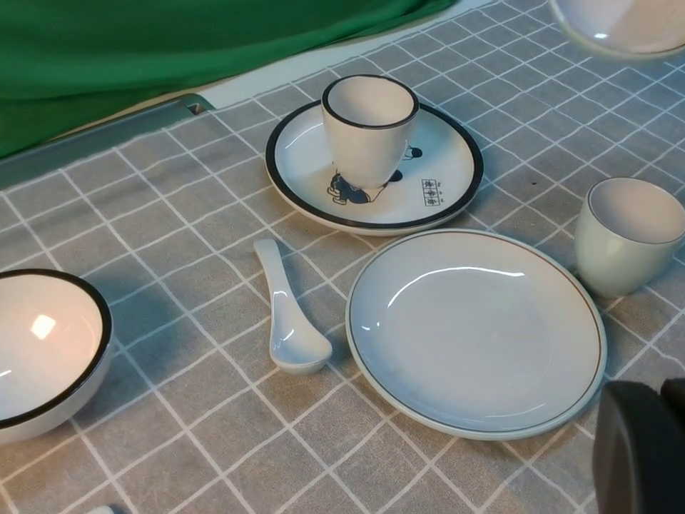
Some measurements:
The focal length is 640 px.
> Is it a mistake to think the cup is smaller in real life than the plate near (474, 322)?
no
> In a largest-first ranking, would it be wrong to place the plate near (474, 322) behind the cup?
yes
